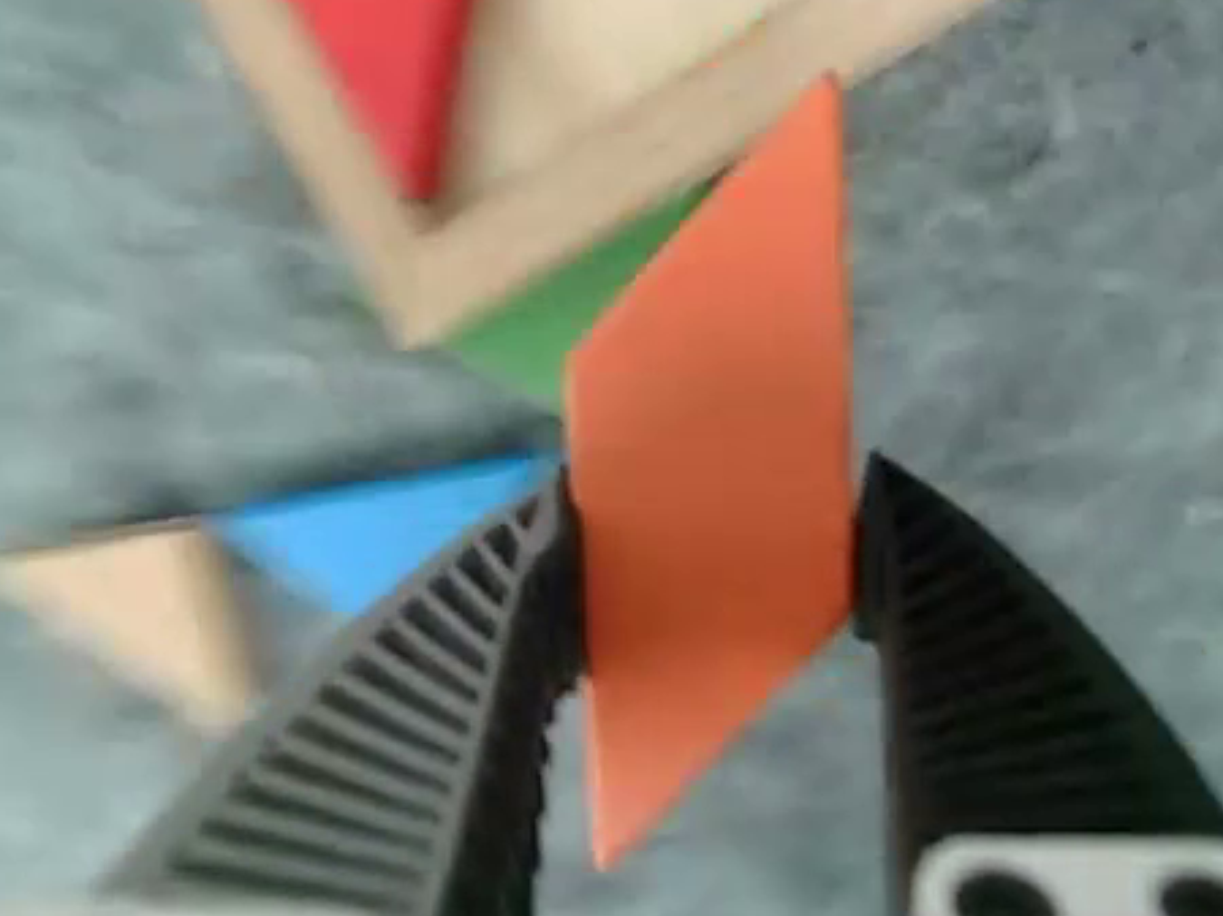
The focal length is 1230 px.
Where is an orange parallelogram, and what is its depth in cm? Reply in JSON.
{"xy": [724, 324], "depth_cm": 11.6}
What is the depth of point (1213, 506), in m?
0.155
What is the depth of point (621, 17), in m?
0.148
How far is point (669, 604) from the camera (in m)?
0.120
